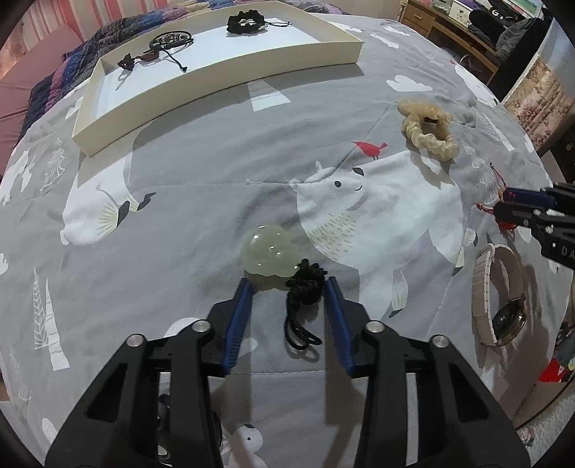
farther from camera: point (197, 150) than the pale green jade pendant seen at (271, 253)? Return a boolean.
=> true
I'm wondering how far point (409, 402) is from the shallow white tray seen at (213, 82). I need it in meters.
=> 0.304
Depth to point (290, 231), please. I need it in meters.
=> 0.140
